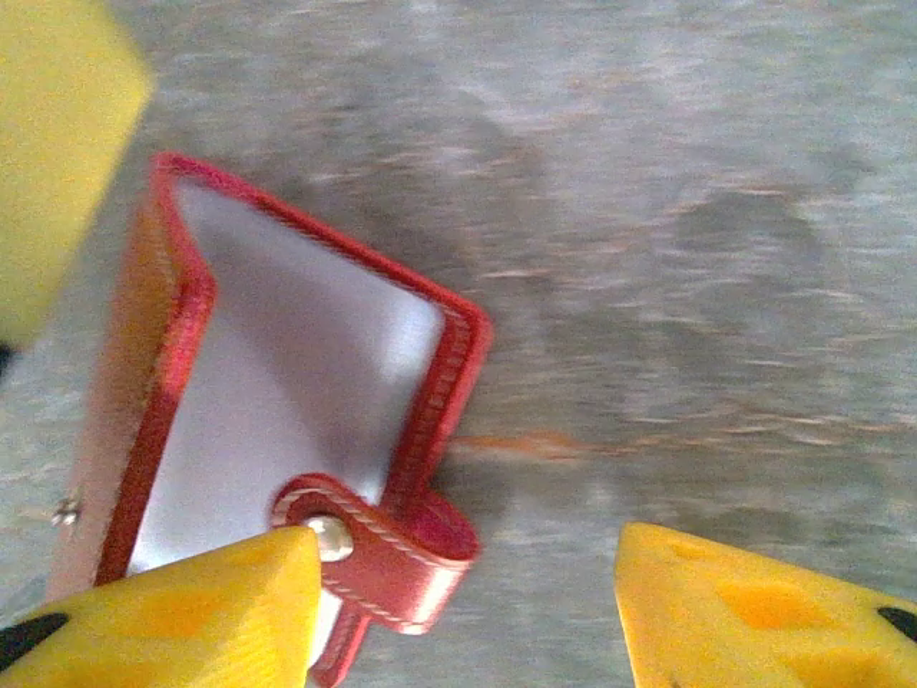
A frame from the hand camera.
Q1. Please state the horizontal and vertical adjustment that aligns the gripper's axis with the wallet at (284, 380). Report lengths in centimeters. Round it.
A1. 4 to the left, 2 up

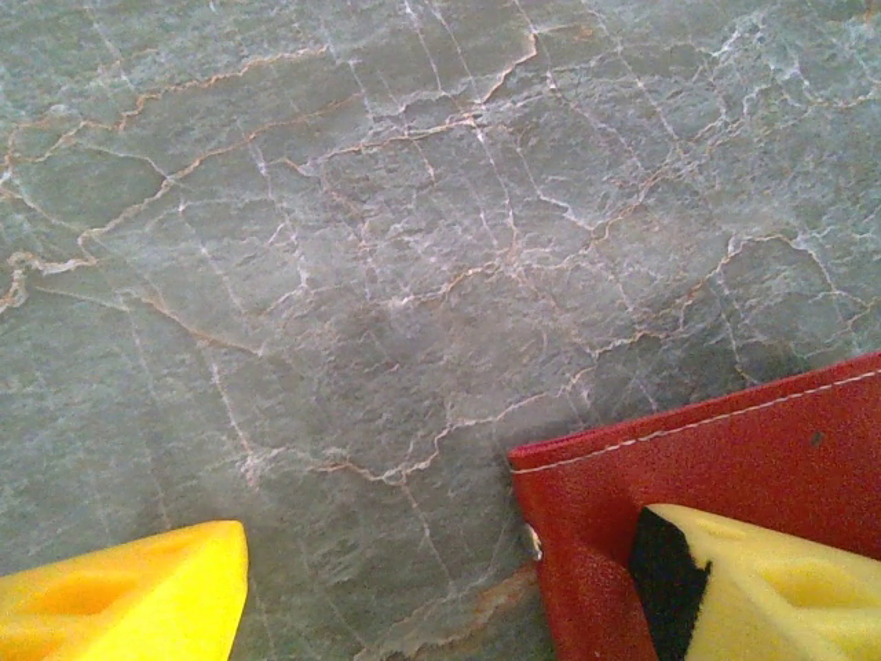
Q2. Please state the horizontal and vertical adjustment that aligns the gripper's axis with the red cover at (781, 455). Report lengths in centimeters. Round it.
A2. 6 to the right, 1 up

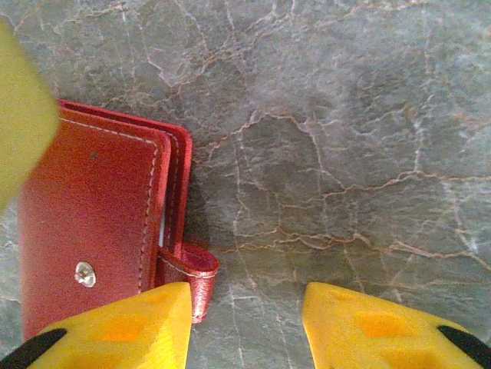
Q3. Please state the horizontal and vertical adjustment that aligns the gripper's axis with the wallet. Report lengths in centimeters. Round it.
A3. 5 to the left, 3 up

